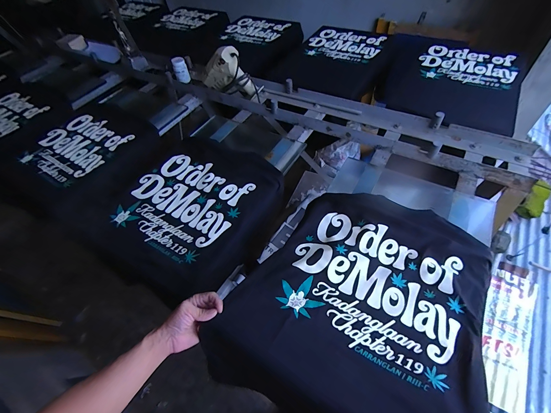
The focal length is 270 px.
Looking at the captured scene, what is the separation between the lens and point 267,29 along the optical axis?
65.53 inches

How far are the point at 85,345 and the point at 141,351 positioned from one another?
1.357 m

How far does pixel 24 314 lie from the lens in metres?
1.388

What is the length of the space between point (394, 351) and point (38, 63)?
2657 mm

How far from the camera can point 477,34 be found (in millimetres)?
1776

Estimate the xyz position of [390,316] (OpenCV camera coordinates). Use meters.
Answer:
(0.227, 0.216, 0.526)

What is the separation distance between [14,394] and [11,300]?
0.796m

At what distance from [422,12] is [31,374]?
2907mm

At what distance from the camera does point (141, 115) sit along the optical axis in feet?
4.237

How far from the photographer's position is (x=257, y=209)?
30.14 inches

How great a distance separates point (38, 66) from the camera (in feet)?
6.112

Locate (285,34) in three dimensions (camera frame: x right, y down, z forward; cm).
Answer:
(6.1, -101.9, 158.6)

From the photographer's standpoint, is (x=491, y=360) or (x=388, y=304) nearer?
(x=388, y=304)

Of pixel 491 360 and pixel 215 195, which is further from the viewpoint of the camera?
pixel 491 360

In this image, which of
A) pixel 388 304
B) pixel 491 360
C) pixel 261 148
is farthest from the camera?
pixel 491 360

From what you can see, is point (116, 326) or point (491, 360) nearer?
point (116, 326)

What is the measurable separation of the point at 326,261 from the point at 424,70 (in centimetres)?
107.3

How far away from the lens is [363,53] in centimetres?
133.5

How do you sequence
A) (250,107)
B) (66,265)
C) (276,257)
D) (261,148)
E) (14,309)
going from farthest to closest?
(66,265) > (14,309) > (261,148) > (250,107) > (276,257)

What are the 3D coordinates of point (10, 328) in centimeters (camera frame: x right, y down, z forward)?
(-124.5, 57.3, 125.5)

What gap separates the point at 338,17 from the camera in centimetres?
222.4

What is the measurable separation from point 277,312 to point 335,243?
0.218 meters

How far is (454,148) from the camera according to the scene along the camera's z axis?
858mm
